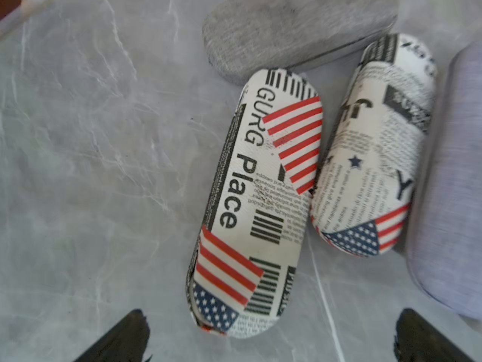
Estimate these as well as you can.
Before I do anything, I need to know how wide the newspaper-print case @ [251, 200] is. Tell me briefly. Best guess: 6.2 cm.
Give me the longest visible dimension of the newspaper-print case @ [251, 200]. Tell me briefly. Approximately 16.0 cm.
